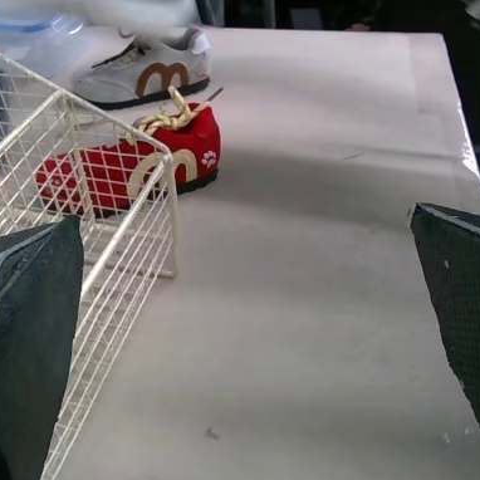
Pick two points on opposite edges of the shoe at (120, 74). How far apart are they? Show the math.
True span ≈ 17.0 cm
Edges: (72, 84), (210, 56)
Span in pixels = √((210 − 72)² + (84 − 56)²) = 141 px
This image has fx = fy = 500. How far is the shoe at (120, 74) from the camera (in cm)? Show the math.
Distance = focal length × true span ÷ span in pixels = 500 × 17.0 ÷ 141 = 60.3 cm
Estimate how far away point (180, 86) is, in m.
0.59
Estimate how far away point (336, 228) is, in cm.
38.3
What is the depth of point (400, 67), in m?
0.59
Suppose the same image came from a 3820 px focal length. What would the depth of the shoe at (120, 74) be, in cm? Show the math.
Distance = focal length × true span ÷ span in pixels = 3820 × 17.0 ÷ 141 = 460.6 cm
